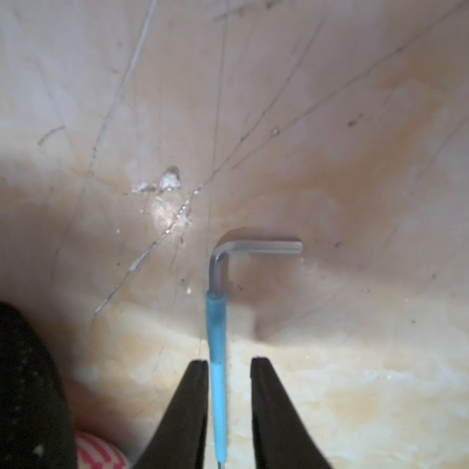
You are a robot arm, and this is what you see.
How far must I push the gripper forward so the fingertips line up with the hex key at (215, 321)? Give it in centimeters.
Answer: 0.9 cm
